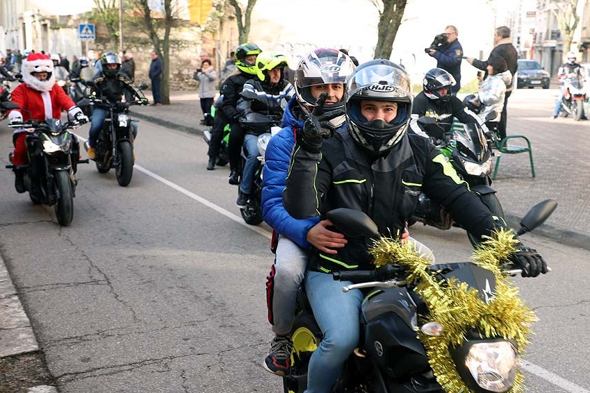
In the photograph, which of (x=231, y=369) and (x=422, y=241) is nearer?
(x=231, y=369)

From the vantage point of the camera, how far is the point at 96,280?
21.0 feet

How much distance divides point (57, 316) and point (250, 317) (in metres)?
1.45

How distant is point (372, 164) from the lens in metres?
3.09

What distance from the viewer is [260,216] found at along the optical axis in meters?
8.36

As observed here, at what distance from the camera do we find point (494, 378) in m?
2.24

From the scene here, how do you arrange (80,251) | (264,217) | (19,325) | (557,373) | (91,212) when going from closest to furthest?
1. (264,217)
2. (557,373)
3. (19,325)
4. (80,251)
5. (91,212)

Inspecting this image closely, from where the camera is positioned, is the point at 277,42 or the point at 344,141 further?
the point at 277,42

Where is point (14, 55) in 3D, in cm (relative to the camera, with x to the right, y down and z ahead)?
(-1670, -844, 4410)

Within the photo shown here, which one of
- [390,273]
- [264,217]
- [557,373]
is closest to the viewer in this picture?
[390,273]

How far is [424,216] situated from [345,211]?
546 cm

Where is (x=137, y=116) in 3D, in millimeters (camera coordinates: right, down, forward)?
(-5159, -2639, 24220)

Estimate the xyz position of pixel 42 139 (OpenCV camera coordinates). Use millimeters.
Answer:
(-2924, -655, 8549)

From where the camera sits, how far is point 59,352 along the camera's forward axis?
192 inches

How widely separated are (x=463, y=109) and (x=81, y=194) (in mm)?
5413

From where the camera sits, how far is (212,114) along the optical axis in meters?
13.2

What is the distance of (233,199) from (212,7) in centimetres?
3050

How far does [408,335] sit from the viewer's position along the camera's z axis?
8.18ft

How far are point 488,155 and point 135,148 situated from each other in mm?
9302

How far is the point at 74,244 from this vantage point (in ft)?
25.2

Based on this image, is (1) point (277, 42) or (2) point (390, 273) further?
(1) point (277, 42)

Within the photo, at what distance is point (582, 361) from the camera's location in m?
4.70

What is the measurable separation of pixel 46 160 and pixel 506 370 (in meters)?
7.26
